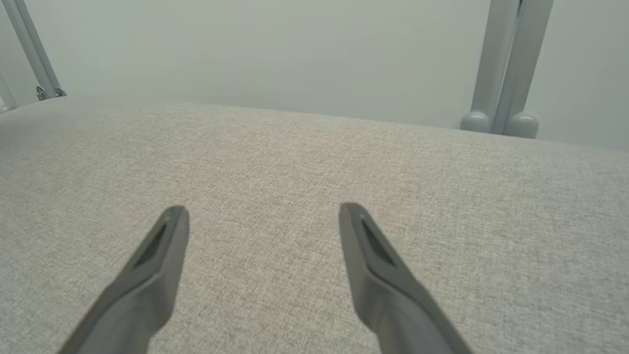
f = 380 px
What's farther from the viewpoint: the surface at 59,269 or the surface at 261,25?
The surface at 261,25

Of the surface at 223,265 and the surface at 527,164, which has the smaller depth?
The surface at 223,265

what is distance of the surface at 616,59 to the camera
~51.0 centimetres

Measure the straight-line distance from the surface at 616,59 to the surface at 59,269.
~62.4 centimetres

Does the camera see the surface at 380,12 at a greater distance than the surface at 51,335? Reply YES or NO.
YES

